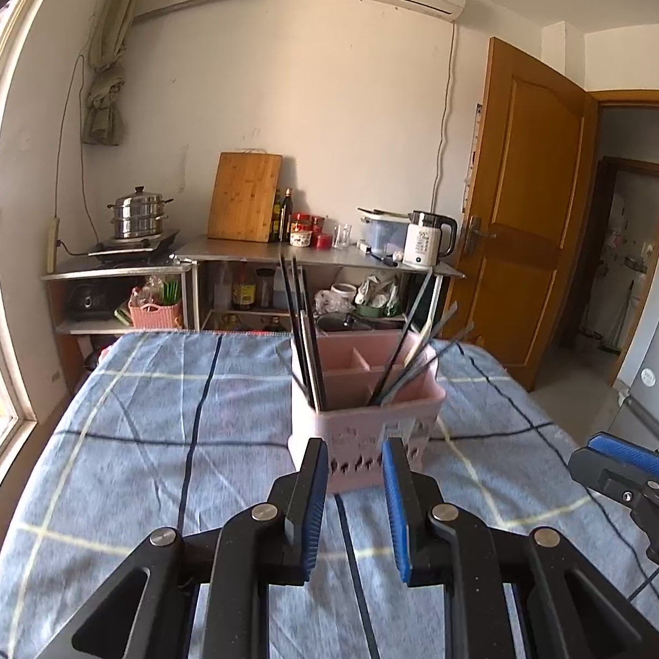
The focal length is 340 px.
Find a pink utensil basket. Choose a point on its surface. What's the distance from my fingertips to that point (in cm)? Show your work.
Where the fingertips would meet: pixel (357, 448), depth: about 13.1 cm
Pink utensil basket: pixel (354, 430), depth: about 31.4 cm
Ahead = object depth - fingertip depth = 31.4 - 13.1 = 18.3 cm
Right of the fingertips: about -0.3 cm
Down from the fingertips: about 3.1 cm
Straight-line distance = sqrt(ahead^2 + right^2 + down^2) = sqrt(18.3^2 + (-0.3)^2 + 3.1^2) = 18.6 cm
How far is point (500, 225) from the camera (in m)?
1.416
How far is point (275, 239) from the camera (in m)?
1.529
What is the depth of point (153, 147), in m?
1.188
